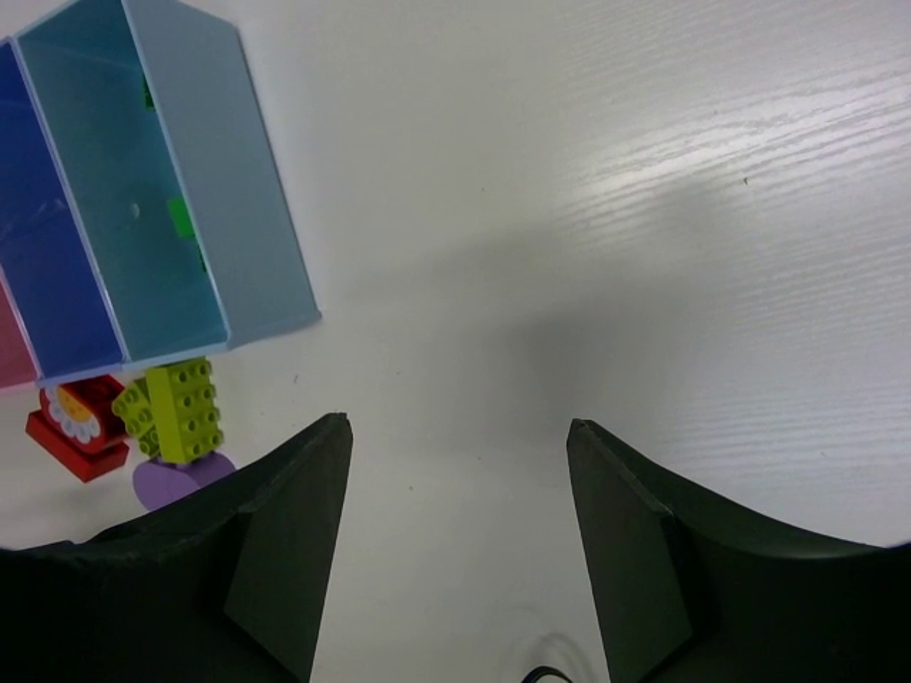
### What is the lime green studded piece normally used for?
Building with toy bricks

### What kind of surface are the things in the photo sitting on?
A pale, wood-grained surface

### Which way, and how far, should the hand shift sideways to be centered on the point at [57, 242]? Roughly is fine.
10 inches left

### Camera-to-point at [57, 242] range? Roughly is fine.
13 inches

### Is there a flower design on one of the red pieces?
Yes, there is

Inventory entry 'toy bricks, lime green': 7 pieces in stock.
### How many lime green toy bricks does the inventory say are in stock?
The inventory lists 7 pieces in stock.

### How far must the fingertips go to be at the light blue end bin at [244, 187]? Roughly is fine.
8 inches

